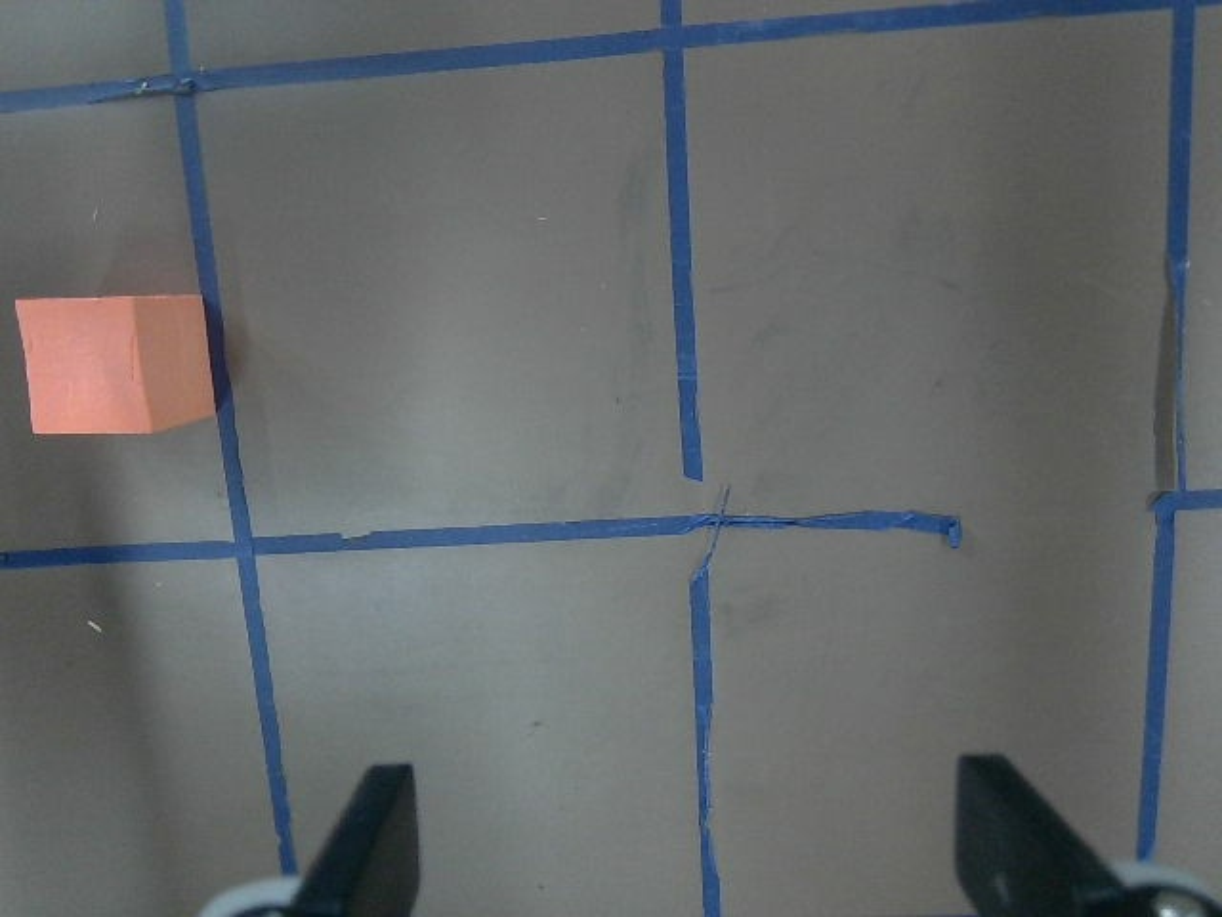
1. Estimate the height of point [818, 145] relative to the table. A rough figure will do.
about 0 mm
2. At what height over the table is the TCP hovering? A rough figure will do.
about 302 mm
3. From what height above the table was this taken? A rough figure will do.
about 449 mm
